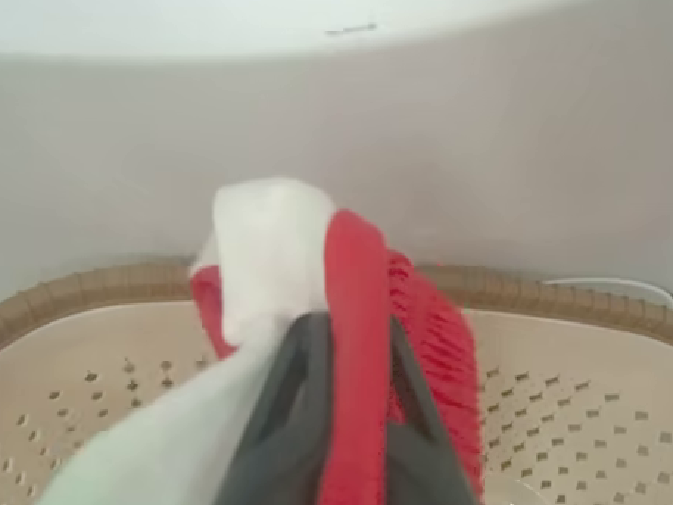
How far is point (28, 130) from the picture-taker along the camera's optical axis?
19.4 centimetres

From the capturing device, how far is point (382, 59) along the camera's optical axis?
0.583ft

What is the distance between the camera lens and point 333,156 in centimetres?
21.2

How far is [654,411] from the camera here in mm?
256

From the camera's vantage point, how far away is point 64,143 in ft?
0.652

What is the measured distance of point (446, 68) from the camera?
182 mm

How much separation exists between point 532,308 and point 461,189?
61 millimetres

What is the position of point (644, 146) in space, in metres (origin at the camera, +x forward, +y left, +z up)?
(0.217, -0.094, 0.032)

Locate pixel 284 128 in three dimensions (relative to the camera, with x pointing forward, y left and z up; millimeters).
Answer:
(200, 14, 34)

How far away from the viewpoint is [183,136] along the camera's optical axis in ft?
0.654

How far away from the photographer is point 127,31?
0.167 m

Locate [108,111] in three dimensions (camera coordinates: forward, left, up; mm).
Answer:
(189, 59, 37)

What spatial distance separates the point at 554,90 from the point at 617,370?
0.122 metres

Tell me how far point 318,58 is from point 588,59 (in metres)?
0.068

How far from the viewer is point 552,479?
307 millimetres
